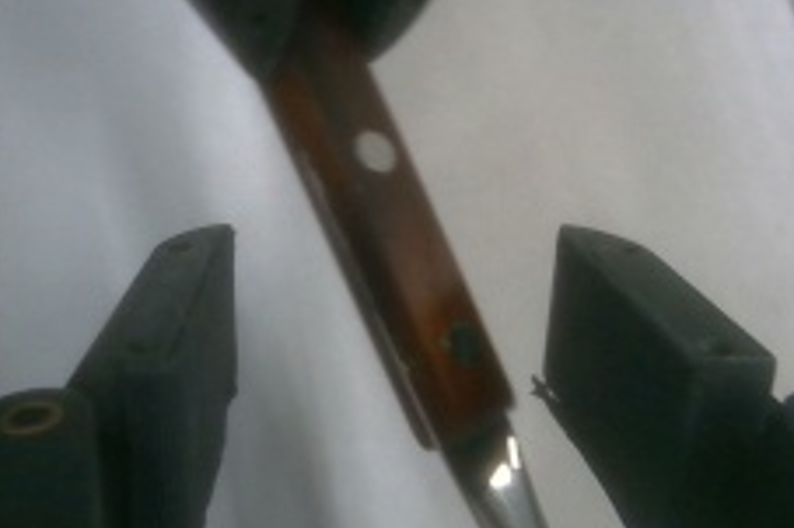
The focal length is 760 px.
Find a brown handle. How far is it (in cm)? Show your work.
Location: (348, 152)
Edges: (337, 244), (427, 205)
Size in the image = √((427 − 337)² + (244 − 205)²) = 98 px
Real size ≈ 1.2 cm
Distance from the camera = focal length × real size ÷ size in the image = 760 × 1.2 ÷ 98 = 9.3 cm
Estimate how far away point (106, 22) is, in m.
0.150
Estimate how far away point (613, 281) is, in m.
0.081
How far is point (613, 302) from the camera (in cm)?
8.1
